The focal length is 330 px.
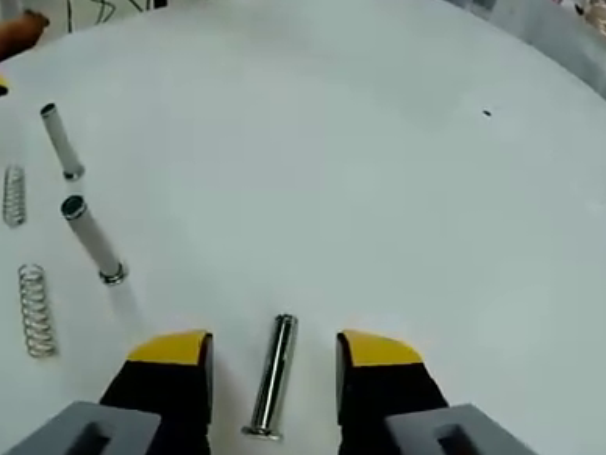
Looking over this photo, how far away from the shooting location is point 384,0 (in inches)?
23.96

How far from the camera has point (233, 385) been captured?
0.135 m

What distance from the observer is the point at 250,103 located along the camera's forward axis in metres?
0.272

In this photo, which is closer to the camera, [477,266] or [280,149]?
[477,266]

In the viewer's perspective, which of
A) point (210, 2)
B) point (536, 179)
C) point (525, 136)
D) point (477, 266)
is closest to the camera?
point (477, 266)

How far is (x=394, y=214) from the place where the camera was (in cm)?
21.1

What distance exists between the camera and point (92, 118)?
9.36 inches

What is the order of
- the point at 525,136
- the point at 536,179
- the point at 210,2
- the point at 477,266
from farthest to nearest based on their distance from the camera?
the point at 210,2 > the point at 525,136 > the point at 536,179 > the point at 477,266

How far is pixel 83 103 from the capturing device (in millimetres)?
250

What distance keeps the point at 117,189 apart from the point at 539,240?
31.4 centimetres

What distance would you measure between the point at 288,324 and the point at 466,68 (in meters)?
0.461

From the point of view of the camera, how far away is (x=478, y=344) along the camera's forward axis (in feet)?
0.523

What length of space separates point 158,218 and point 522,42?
38.73 inches

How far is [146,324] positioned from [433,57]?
0.484 meters

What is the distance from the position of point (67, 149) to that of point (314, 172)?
0.572ft

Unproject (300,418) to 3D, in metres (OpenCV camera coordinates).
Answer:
(0.001, 0.085, 0.130)

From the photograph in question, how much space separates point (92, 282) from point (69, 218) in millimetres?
54

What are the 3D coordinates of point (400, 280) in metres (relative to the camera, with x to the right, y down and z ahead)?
(0.055, 0.031, 0.181)

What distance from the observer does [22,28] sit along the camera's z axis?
0.367 meters

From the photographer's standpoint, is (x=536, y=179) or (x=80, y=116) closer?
(x=80, y=116)

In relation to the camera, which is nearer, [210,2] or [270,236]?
[270,236]

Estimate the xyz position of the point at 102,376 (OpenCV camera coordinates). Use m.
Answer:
(-0.091, 0.074, 0.124)

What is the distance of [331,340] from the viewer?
155 millimetres
